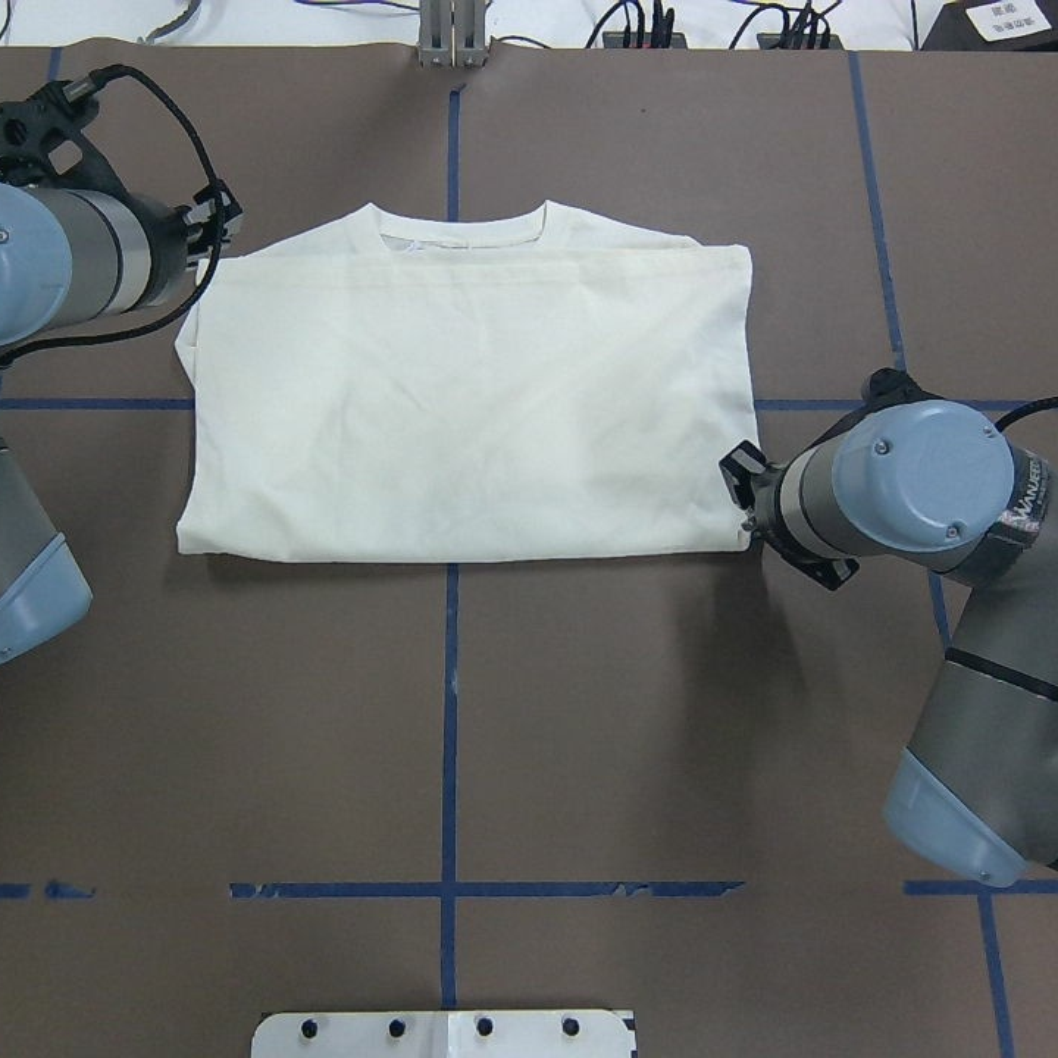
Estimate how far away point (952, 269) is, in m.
0.953
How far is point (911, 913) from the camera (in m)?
0.757
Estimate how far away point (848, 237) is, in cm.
97.4
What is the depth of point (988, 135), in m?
1.016
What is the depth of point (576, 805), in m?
0.783
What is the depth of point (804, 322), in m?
0.934
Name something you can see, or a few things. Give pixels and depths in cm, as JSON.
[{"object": "aluminium frame post", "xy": [451, 33], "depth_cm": 99.3}]
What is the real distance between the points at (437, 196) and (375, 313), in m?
0.144
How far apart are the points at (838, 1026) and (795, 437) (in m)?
0.463
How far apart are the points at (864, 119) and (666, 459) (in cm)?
44.7
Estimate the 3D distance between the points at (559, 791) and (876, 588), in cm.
31.4
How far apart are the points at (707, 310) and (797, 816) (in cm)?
43.3
